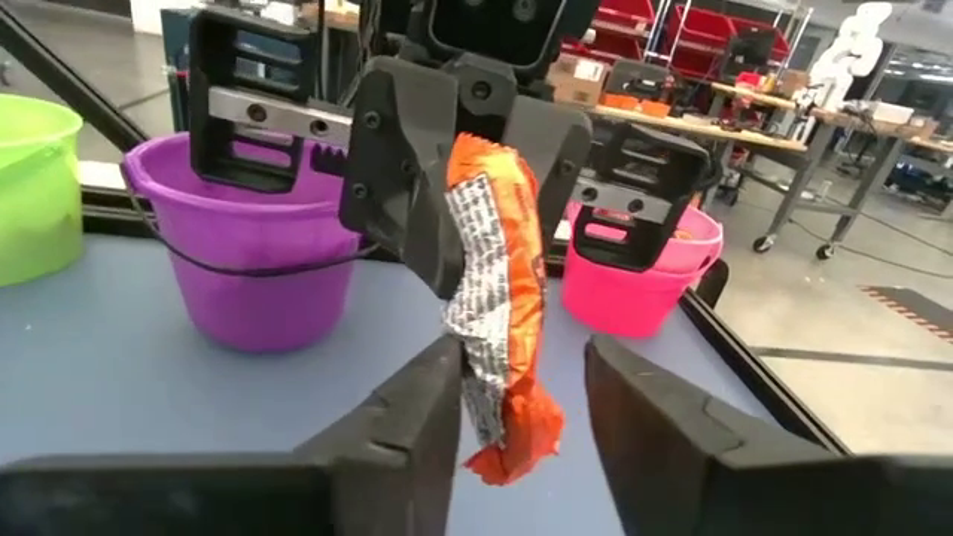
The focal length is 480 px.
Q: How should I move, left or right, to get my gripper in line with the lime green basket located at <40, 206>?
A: Left, that's it.
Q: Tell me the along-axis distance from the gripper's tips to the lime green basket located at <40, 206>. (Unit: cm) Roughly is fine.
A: Approx. 26 centimetres.
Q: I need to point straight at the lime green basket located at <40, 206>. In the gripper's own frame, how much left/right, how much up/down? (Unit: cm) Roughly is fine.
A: It's 35 centimetres to the left and 3 centimetres down in the gripper's frame.
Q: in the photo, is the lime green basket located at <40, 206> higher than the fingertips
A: Yes.
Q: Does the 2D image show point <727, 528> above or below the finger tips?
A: Point <727, 528> appears below the finger tips in the 2D image.
